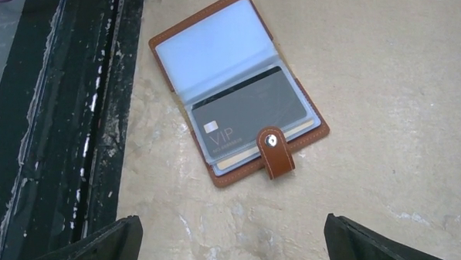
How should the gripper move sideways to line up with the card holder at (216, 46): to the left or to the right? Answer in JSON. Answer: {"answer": "left"}
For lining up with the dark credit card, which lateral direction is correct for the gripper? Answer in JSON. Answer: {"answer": "right"}
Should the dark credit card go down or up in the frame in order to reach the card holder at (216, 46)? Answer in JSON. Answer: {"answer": "up"}
